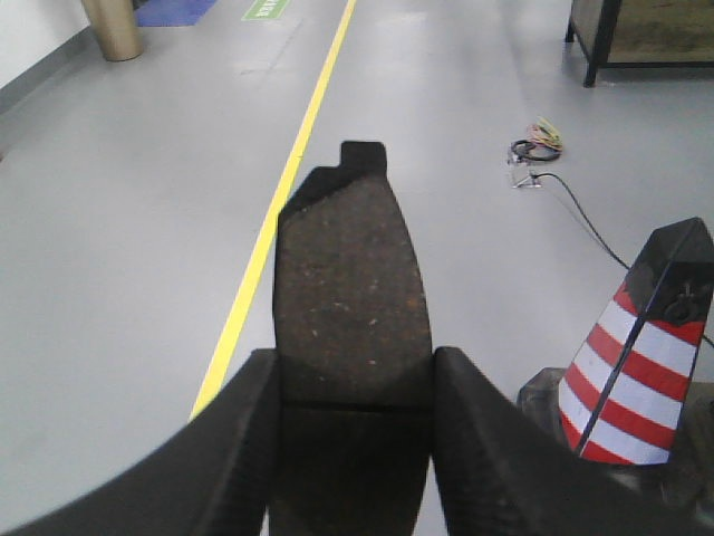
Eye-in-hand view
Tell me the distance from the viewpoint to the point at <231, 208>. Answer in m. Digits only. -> 2.099
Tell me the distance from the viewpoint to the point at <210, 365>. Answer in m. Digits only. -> 1.527
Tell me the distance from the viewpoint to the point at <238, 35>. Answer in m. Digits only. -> 3.597
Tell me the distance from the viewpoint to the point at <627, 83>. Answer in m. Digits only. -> 2.697
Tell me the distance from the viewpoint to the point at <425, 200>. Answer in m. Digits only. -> 2.068
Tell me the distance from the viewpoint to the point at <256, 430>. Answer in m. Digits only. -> 0.094
